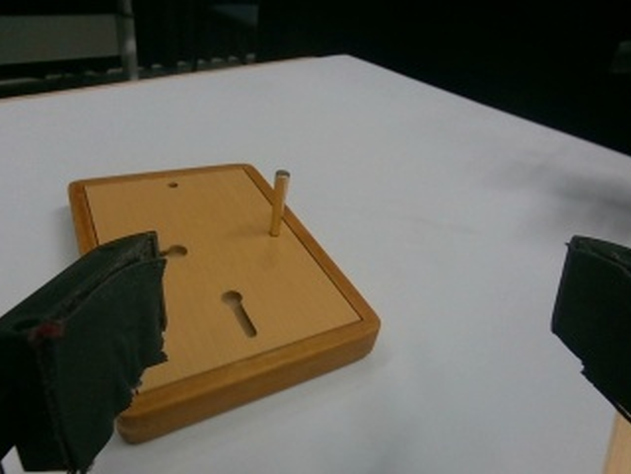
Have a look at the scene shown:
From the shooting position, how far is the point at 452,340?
0.234 m

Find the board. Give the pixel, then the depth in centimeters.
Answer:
(217, 287), 20.9 centimeters

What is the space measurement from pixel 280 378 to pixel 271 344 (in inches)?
0.59

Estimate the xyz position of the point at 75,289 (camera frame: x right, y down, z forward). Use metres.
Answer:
(-0.037, 0.008, 0.065)

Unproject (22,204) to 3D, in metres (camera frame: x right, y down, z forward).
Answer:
(-0.186, -0.021, 0.272)

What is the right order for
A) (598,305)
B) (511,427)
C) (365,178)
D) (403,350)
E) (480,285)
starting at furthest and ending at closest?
(365,178) → (480,285) → (403,350) → (511,427) → (598,305)

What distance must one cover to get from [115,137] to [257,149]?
0.119 metres

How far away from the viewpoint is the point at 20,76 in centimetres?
170.6

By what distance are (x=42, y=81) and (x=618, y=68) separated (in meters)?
2.054

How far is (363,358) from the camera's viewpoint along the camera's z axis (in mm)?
215

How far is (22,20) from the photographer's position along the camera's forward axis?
5.326ft

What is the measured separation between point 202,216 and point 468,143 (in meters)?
0.341

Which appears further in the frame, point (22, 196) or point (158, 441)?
point (22, 196)

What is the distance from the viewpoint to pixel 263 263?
228 mm

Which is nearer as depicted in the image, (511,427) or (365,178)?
(511,427)

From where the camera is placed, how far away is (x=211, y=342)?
0.597 ft

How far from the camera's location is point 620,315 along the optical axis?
72 millimetres

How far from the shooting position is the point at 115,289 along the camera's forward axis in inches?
2.83
